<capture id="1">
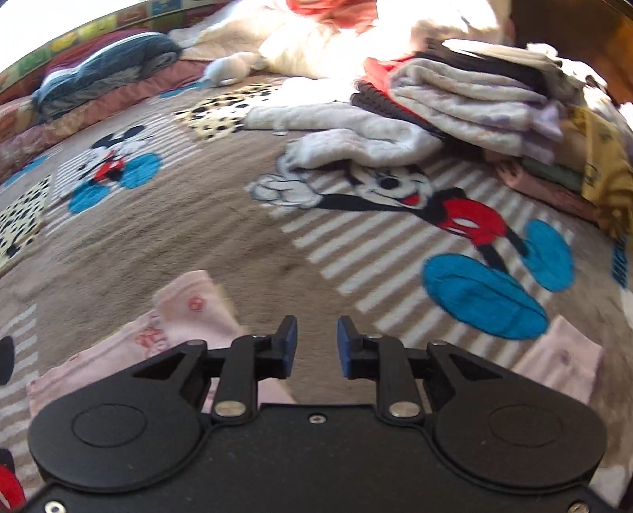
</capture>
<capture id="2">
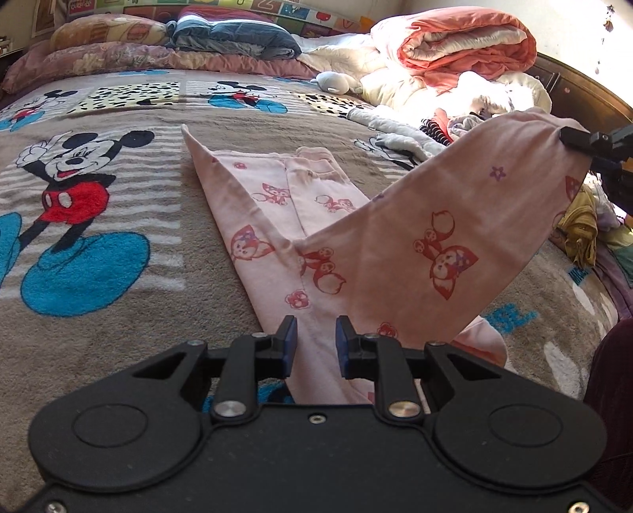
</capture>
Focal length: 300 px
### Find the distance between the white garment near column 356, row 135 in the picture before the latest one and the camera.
15.4 inches

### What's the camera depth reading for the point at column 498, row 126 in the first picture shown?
11.7 inches

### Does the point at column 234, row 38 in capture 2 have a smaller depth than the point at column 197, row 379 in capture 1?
nope

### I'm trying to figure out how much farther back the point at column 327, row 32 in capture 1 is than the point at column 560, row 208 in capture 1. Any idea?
10.9 inches

